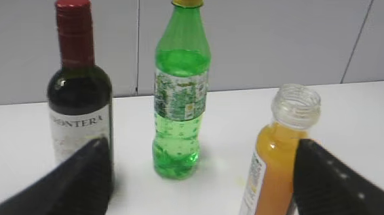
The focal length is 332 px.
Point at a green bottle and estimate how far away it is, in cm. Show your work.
Pixel: (182, 85)
Opposite edges: (155, 80), (207, 82)
Size in the image = √((207 − 155)² + (82 − 80)²) = 52 px
Real size ≈ 5.9 cm
Distance from the camera = focal length × real size / size in the image = 332 × 5.9 / 52 = 37.7 cm
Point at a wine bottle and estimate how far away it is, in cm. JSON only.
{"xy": [80, 92], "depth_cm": 32.4}
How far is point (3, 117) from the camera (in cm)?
54.0
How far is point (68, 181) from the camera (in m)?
0.087
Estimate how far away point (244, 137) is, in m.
0.523
